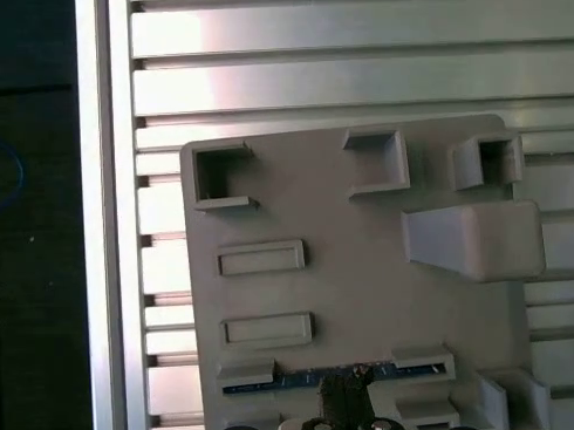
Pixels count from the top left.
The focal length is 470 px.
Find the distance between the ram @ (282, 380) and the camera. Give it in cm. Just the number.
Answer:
28.6
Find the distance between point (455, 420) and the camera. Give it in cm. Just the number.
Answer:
27.4
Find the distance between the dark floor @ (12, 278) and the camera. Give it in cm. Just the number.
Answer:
117.0
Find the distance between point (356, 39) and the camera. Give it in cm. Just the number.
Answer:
31.2
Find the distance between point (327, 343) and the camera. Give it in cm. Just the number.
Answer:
30.1
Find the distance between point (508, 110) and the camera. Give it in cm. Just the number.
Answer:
30.8
